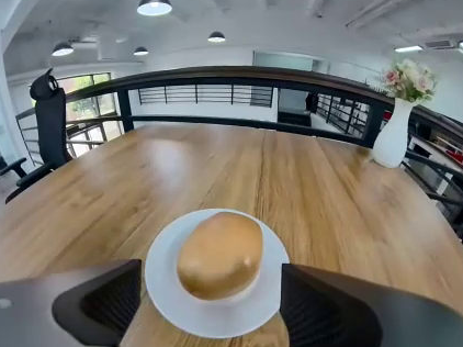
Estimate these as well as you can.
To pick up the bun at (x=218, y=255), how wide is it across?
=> Maybe 6.6 cm.
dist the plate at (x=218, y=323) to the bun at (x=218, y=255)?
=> It comes to 6.5 cm.
